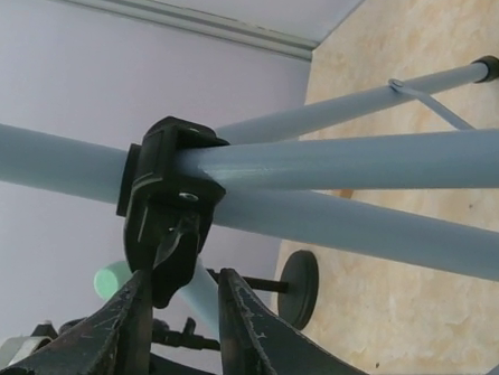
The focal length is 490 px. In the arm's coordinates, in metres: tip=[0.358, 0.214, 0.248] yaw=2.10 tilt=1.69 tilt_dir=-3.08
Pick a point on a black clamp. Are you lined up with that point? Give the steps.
Black clamp: at (168, 200)
Going straight down, the gripper lands at: (186, 277)
Gap right in the picture: about 0.019 m, ignoring height (the point only appears left of the landing spot because of the viewpoint)
Gap up in the picture: about 0.011 m
Picture right, in the arm's axes = (cos(yaw), sin(yaw)) = (cos(2.10), sin(2.10)) = (-0.505, 0.863)
Picture up, in the arm's axes = (-sin(yaw), cos(yaw)) = (-0.863, -0.505)
Move = gap right * picture right + gap up * picture up = 0.019 * (-0.505, 0.863) + 0.011 * (-0.863, -0.505) = (-0.019, 0.011) m
Goal = tip + move = (0.358, 0.214) + (-0.019, 0.011) = (0.339, 0.225) m
Length of the move = sqrt((-0.019)^2 + 0.011^2) = 0.022 m
Lined up (within 0.02 m)? 0.022 >= 0.02, so no
